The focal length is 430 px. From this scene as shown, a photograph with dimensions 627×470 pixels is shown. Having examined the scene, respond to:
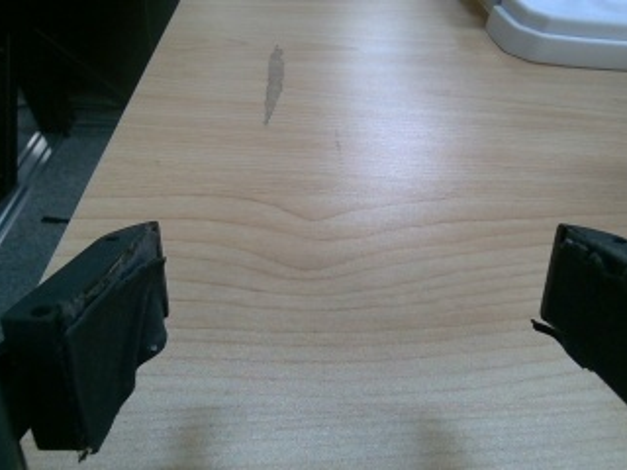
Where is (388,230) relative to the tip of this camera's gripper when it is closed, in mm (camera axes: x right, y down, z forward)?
(18, -8, 42)

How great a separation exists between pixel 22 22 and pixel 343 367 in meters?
1.288

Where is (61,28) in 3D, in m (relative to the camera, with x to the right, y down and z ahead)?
(-0.683, -0.561, 1.133)

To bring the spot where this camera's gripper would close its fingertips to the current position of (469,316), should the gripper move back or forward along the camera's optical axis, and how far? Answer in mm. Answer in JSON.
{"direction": "forward", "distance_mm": 19}

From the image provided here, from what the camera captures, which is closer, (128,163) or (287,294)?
(287,294)

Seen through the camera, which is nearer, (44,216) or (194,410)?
(194,410)

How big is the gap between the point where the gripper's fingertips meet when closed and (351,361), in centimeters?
2.9

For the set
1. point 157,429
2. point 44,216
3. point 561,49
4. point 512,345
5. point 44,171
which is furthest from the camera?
point 44,171

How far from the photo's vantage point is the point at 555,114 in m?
0.228

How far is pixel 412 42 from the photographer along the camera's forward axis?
282mm

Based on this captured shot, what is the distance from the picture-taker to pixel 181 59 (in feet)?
0.767

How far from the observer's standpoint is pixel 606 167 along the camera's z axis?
0.198 meters

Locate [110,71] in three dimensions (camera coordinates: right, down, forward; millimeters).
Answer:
(-595, -480, 1231)

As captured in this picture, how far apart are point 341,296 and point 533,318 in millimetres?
61

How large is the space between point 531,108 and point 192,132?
0.179 metres

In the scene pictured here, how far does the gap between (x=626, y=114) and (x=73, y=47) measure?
4.354 feet

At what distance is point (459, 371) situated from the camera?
11.9 cm

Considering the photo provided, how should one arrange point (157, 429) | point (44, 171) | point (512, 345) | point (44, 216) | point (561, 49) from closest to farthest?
point (157, 429), point (512, 345), point (561, 49), point (44, 216), point (44, 171)

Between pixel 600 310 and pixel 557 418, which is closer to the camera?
pixel 600 310

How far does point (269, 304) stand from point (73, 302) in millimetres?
70

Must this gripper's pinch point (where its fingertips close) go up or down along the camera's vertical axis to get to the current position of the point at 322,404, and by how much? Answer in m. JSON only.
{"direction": "down", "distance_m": 0.037}

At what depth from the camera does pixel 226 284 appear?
132 mm

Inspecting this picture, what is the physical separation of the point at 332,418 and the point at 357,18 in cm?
28.2

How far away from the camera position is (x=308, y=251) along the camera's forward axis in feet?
0.473

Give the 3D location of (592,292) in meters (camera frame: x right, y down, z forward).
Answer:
(0.051, 0.010, 0.077)

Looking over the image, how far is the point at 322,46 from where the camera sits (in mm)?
264

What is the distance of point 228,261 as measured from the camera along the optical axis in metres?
0.138
